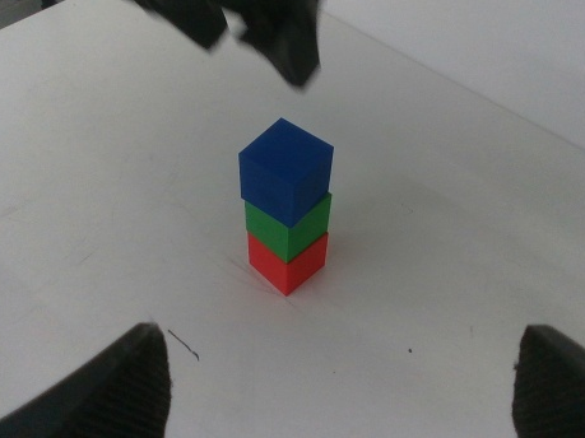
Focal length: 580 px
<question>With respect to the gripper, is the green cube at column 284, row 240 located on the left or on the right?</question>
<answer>Left, I think.</answer>
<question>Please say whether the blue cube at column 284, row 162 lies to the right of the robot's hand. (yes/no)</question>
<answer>no</answer>
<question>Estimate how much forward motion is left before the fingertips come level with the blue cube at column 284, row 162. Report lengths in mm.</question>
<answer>About 296 mm.</answer>
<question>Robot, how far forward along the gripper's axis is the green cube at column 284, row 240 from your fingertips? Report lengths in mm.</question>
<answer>Approx. 315 mm.</answer>
